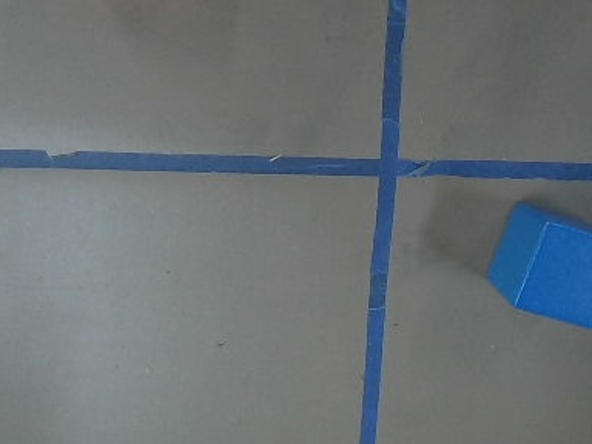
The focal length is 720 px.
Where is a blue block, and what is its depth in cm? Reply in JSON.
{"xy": [558, 267], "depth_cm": 36.8}
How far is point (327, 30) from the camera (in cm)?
38.2
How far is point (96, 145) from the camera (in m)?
0.397
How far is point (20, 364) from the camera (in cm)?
43.4
